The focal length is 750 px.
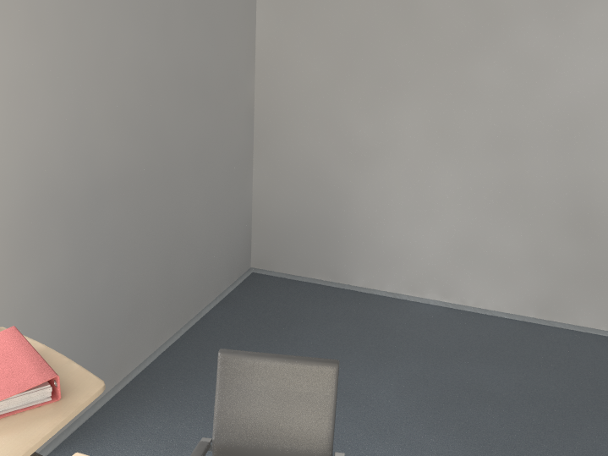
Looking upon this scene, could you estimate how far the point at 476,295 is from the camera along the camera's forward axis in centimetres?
592

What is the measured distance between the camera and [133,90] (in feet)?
14.1

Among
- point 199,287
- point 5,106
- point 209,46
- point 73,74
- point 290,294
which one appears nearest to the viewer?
point 5,106

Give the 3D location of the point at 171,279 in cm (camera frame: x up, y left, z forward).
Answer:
(-35, 91, 510)

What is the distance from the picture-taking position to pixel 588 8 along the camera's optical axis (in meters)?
5.09

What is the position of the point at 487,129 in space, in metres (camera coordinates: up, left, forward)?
(0.71, -1.32, 5.52)

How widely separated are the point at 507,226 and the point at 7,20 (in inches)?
151

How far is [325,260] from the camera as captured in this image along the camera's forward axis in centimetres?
626

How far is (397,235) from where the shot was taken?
599 cm

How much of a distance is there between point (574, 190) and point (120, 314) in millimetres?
3272

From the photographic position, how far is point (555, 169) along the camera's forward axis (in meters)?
5.45

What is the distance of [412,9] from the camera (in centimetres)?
545

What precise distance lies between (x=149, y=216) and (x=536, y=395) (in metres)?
2.69

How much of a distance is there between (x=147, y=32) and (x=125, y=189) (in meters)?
0.92

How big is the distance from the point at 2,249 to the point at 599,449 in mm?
3381

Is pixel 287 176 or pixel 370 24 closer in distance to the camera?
pixel 370 24

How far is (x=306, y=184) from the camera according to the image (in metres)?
6.12

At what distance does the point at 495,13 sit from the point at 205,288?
9.34 feet

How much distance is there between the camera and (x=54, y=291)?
12.6 feet

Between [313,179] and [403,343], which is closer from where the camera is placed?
[403,343]

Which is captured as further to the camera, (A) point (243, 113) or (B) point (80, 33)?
(A) point (243, 113)

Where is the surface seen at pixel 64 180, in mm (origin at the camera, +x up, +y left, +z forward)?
(244, 1228, 3797)

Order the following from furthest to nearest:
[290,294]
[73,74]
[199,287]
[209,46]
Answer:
[290,294]
[199,287]
[209,46]
[73,74]
